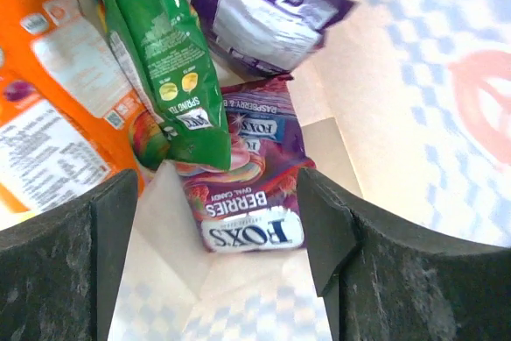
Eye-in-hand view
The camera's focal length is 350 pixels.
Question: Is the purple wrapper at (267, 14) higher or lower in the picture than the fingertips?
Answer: higher

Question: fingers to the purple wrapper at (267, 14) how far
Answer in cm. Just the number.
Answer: 9.3

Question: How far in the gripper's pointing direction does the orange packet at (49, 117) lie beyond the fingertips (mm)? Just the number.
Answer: 57

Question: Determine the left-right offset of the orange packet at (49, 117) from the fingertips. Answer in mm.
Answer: 101 to the left

